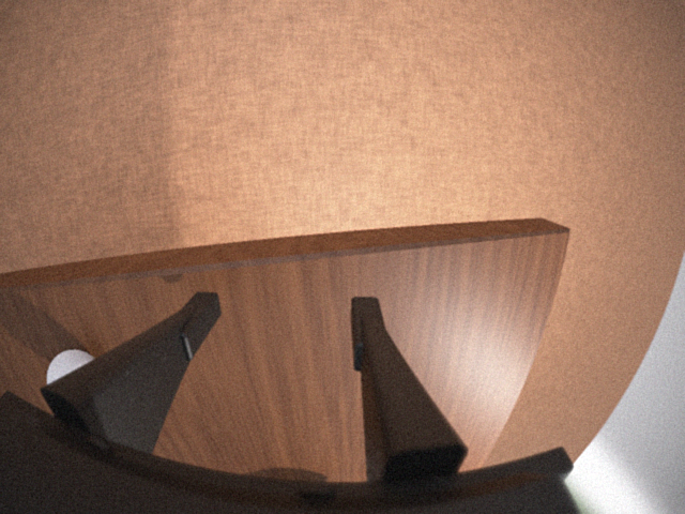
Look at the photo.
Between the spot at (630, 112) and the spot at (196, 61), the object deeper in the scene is the spot at (630, 112).
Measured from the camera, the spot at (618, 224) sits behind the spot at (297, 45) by 582 mm.
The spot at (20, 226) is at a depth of 577 mm.
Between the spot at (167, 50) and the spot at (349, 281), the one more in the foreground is the spot at (349, 281).
